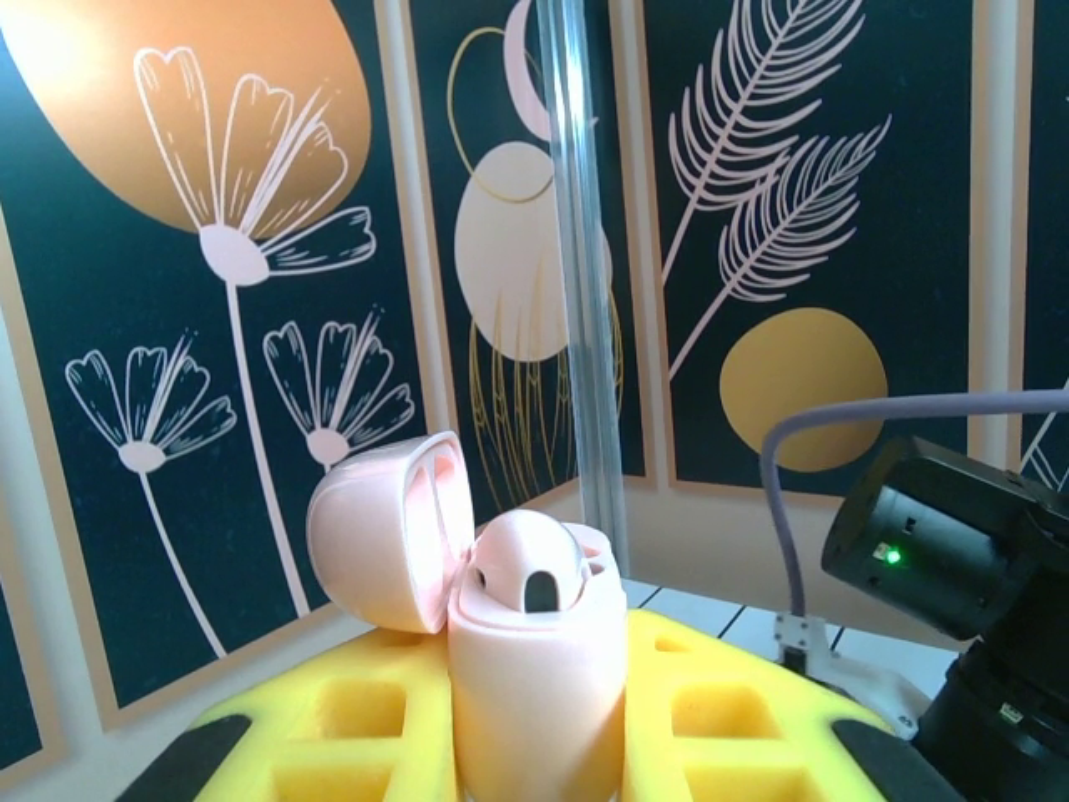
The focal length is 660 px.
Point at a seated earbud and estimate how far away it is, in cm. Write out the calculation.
Position in the image: (528, 563)
Endpoints: (482, 531), (578, 595)
Span in pixels = sqrt((578 - 482)^2 + (595 - 531)^2) = 115 px
Actual span ≈ 1.3 cm
Distance from the camera = focal length * actual span / span in pixels = 660 * 1.3 / 115 = 7.5 cm
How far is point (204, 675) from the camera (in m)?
0.485
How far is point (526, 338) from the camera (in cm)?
77.4
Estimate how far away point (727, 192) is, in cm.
71.7
